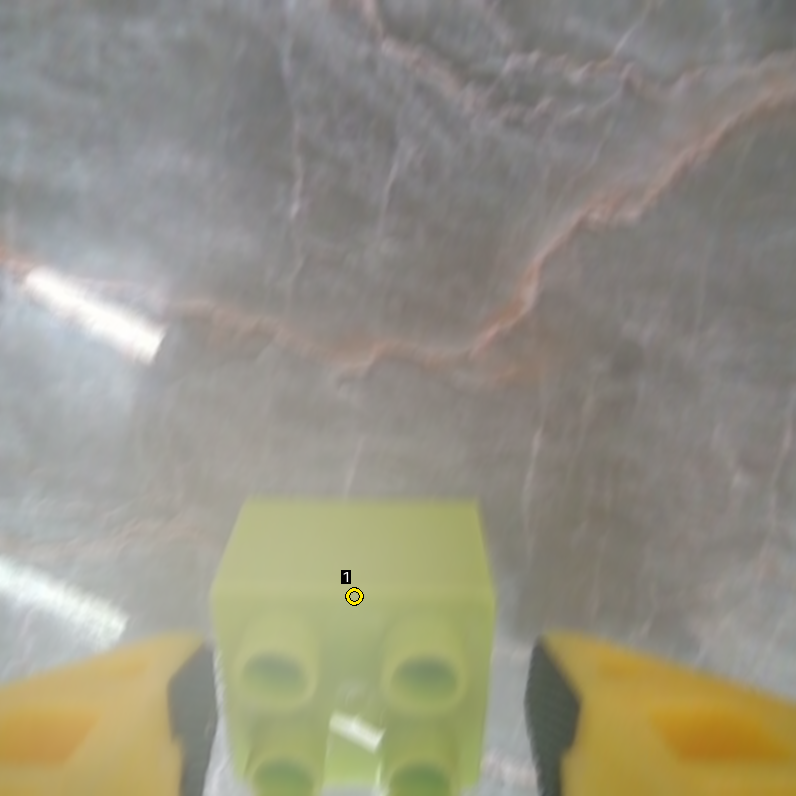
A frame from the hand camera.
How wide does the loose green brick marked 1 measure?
3.1 centimeters

